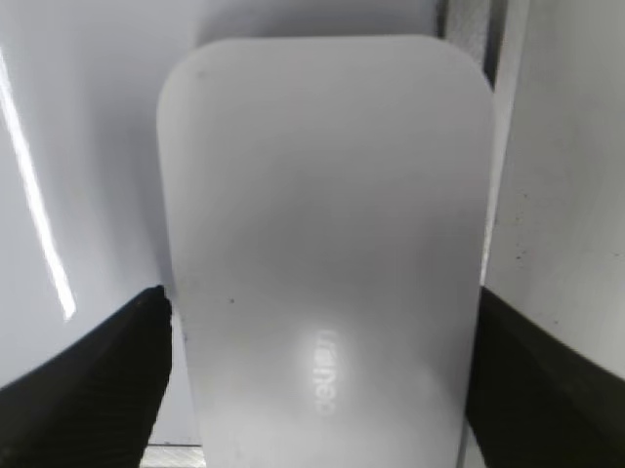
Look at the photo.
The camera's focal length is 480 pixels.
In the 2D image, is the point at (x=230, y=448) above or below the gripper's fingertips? below
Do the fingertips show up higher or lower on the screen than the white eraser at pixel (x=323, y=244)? lower
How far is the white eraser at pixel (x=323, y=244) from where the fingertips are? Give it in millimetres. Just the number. 33
